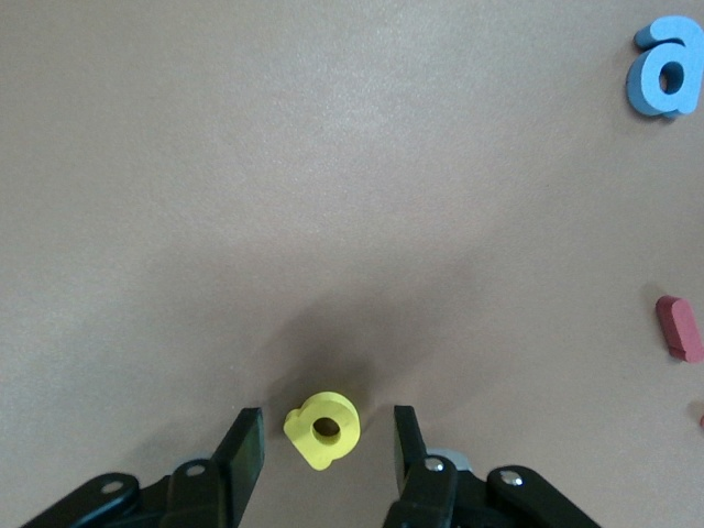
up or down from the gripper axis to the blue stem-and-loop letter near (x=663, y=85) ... up
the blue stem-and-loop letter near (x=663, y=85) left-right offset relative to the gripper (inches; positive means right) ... 5.1
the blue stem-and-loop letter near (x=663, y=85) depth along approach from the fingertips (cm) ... 1.1
